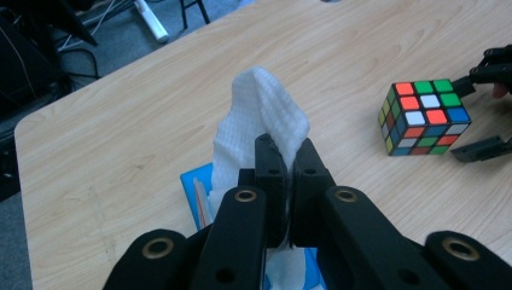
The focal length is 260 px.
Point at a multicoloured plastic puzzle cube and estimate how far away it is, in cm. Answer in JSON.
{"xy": [424, 117], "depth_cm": 24.0}
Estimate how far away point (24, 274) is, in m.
0.997
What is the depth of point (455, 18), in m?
0.385
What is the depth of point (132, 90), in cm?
39.9
